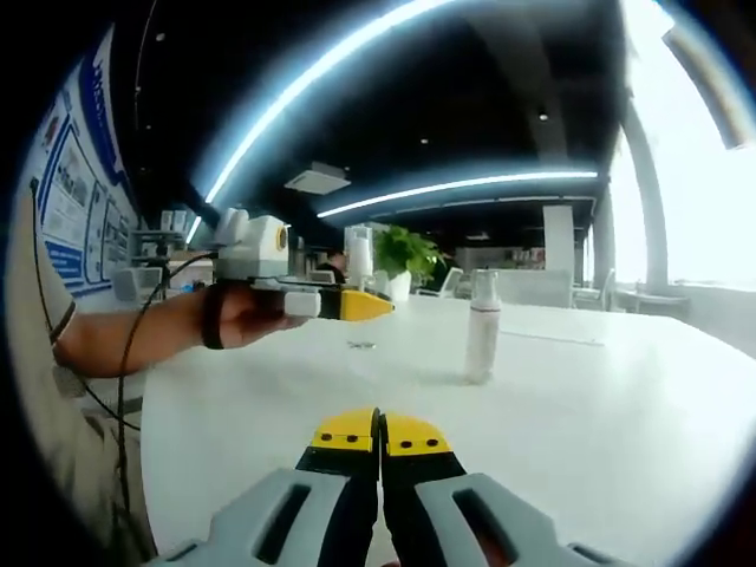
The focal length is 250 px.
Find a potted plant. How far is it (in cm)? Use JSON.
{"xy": [405, 254], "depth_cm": 95.2}
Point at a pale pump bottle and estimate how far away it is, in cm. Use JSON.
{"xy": [484, 306], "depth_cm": 24.4}
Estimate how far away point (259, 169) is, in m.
3.403
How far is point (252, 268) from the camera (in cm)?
21.4
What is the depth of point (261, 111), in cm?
208.1
